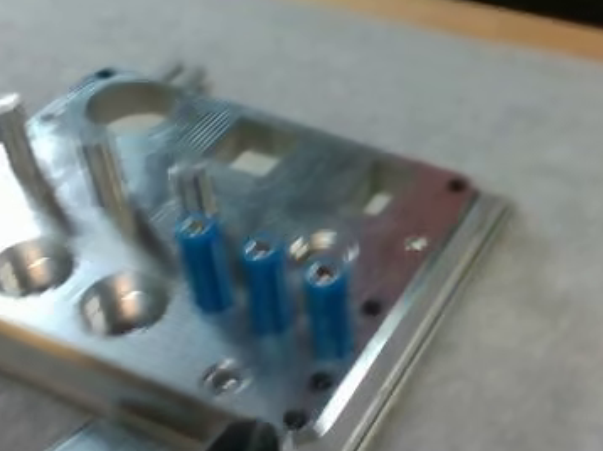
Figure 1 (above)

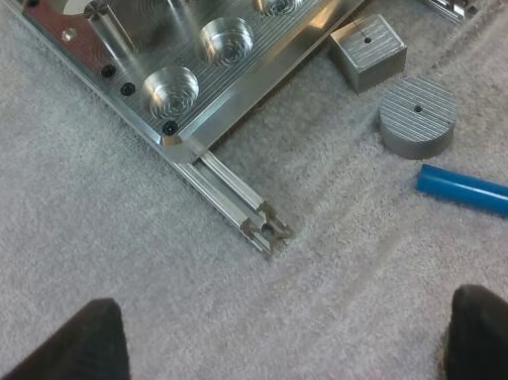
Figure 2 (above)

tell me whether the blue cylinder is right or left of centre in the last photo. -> Right
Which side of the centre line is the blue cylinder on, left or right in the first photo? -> Left
